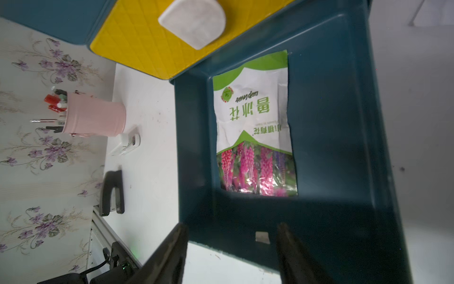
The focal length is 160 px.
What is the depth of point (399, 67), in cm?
12.4
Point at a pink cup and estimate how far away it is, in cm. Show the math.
Location: (95, 116)
Edge pixels: (92, 134), (98, 98)
Apparent size = sqrt((98 - 92)^2 + (134 - 98)^2) = 36 px
True size ≈ 8.5 cm
Depth = focal length * true size / apparent size = 160 * 8.5 / 36 = 37.8 cm
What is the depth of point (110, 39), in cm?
11.9
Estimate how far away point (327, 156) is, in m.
0.147
